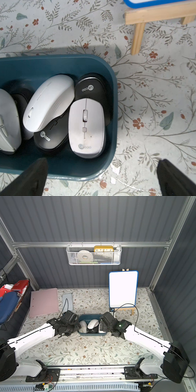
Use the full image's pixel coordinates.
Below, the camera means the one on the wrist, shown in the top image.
Query: Does the white mouse located at (49,102) sit on the left-hand side of the gripper in this picture?
Result: Yes.
Query: How far does the white mouse located at (49,102) lie from the point of view of this shot (cm)?
Result: Roughly 19.5 centimeters.
